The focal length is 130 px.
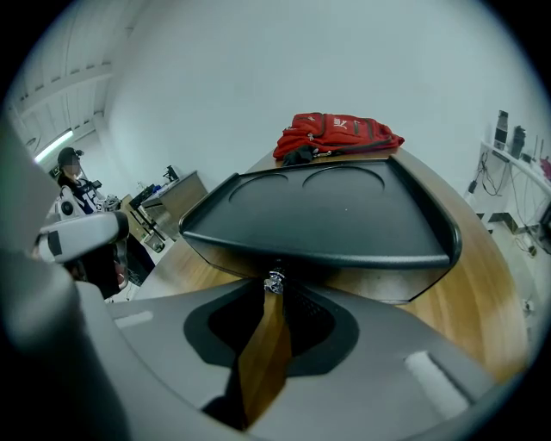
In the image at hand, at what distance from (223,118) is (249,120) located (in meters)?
0.208

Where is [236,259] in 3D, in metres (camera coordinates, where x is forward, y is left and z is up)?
(0.122, 0.040, -0.041)

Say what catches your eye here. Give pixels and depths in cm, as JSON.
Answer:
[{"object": "small metal drawer knob", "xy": [273, 281], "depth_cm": 10.2}]

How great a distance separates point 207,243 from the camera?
0.124 metres

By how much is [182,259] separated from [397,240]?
30.1 centimetres

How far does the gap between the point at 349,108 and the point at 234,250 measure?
852mm

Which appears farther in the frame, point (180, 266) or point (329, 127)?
point (329, 127)

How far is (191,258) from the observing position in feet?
0.661

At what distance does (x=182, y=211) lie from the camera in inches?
42.23

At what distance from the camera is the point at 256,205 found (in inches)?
5.42

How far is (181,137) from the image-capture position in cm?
93.1

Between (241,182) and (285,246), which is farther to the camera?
(241,182)

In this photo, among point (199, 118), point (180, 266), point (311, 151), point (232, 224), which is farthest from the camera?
point (199, 118)

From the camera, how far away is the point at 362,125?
38.4 centimetres

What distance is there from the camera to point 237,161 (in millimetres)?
968

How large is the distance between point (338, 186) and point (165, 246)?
95.75 inches

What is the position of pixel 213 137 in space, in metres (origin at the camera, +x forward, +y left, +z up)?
(0.872, 0.499, 0.638)

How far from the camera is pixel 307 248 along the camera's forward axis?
0.094 metres
